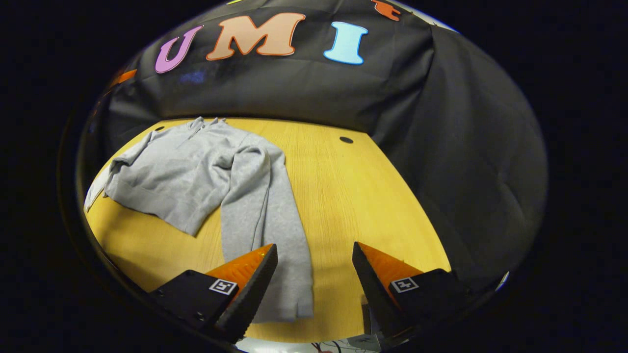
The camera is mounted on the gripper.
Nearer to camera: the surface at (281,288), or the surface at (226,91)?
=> the surface at (281,288)
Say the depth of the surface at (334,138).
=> 59.8 cm
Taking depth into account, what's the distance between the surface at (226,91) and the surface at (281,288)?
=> 78.5 cm
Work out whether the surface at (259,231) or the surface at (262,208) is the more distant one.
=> the surface at (262,208)
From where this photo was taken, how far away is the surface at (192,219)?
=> 20.7 cm
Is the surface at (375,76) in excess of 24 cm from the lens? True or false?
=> true
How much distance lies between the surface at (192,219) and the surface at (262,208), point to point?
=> 13.5 cm
